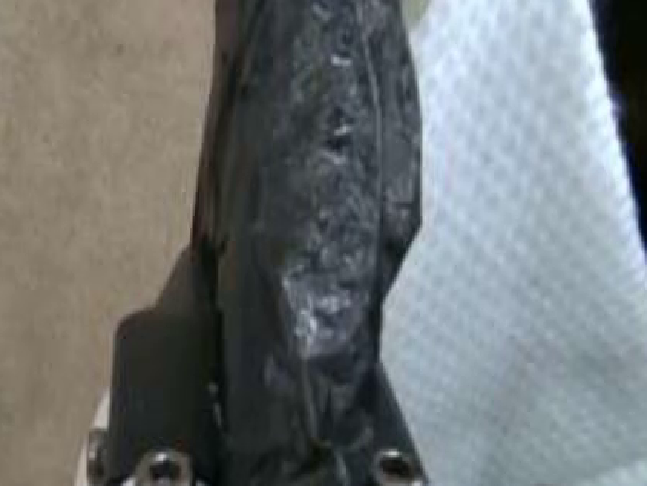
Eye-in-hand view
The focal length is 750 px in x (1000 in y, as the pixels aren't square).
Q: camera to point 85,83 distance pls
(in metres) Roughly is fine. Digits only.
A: 0.69
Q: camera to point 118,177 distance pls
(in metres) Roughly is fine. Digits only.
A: 0.66
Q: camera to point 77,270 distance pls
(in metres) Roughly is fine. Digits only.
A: 0.60
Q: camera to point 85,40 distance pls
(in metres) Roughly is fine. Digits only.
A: 0.71
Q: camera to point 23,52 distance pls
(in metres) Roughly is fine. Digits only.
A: 0.68
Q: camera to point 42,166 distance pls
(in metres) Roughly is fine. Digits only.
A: 0.63
